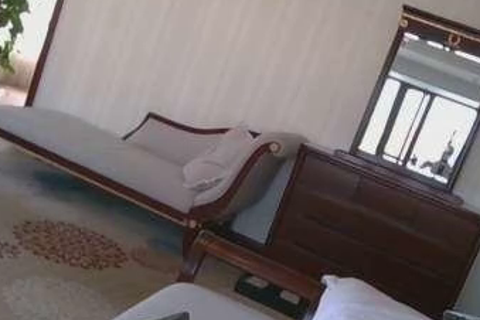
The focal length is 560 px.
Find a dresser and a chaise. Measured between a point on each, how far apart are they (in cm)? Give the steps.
Dresser: pixel (358, 220), depth ≈ 324.6 cm
Chaise: pixel (140, 166), depth ≈ 335.9 cm
Difference in the image plane ≈ 133.4 cm
Depth difference = 335.9 − 324.6 = 11.3 cm
Distance = √(difference in the image plane² + depth difference²) = √(133.4² + 11.3²) = 133.9 cm
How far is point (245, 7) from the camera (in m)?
3.76
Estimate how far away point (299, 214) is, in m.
3.32
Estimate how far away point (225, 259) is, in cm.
186.6
